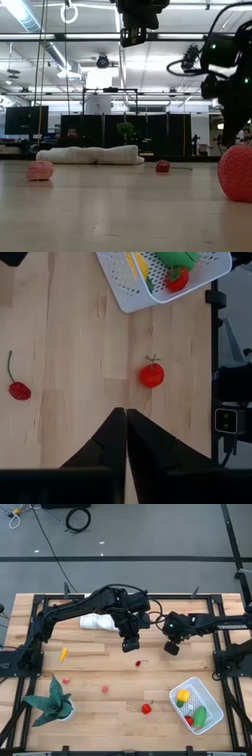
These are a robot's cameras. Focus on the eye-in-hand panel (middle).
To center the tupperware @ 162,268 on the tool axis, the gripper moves 9 cm right and 9 cm up.
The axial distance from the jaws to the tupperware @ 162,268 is 37 cm.
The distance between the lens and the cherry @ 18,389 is 31 cm.
